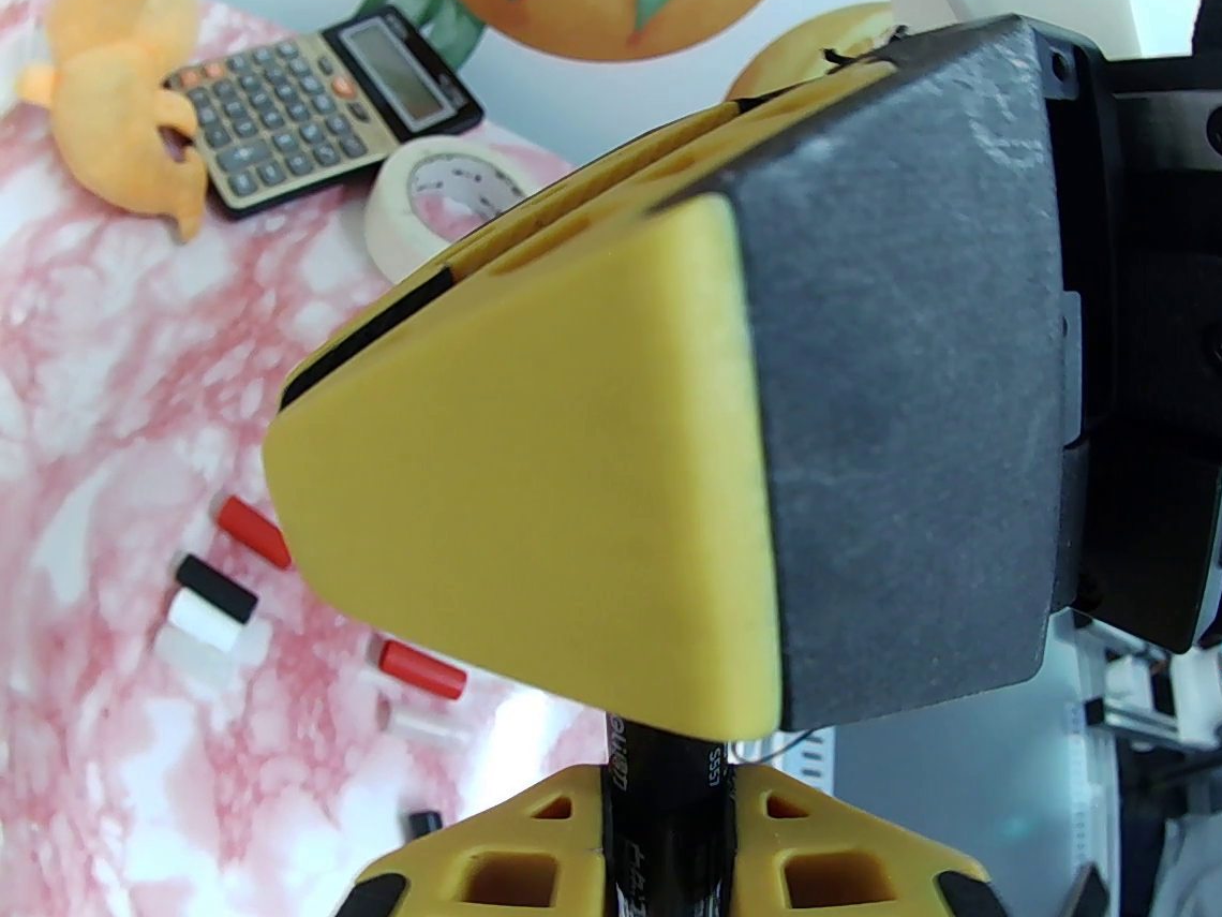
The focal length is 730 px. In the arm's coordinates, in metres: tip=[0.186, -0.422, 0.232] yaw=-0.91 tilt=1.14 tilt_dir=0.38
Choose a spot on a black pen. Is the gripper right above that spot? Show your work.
Black pen: pixel (665, 854)
Spot straight below the gripper: (629, 773)
Error right in the picture ≈ 0.002 m
Error up in the picture ≈ -0.012 m
Picture right, in the arm's axes = (cos(yaw), sin(yaw)) = (cos(-0.91), sin(-0.91)) = (0.614, -0.790)
Picture up, in the arm's axes = (-sin(yaw), cos(yaw)) = (0.790, 0.614)
Move = error right · picture right + error up · picture up = 0.002 · (0.614, -0.790) + (-0.012) · (0.790, 0.614) = (-0.008, -0.009) m
New position = tip + move = (0.186, -0.422) + (-0.008, -0.009) = (0.178, -0.431) m
Distance to move = √((-0.008)² + (-0.009)²) = 0.012 m
Lined up (within 0.02 m)? 0.012 < 0.02, so yes
